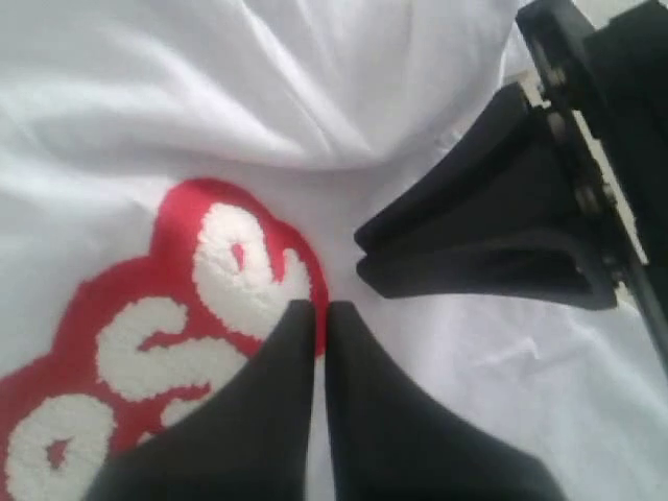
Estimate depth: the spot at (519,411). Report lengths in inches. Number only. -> 8.3
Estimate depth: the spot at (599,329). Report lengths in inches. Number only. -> 9.1
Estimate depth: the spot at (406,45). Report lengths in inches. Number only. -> 8.4
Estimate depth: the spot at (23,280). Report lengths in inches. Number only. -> 5.4
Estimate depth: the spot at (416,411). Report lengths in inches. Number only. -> 3.0
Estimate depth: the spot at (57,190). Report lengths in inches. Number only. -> 5.6
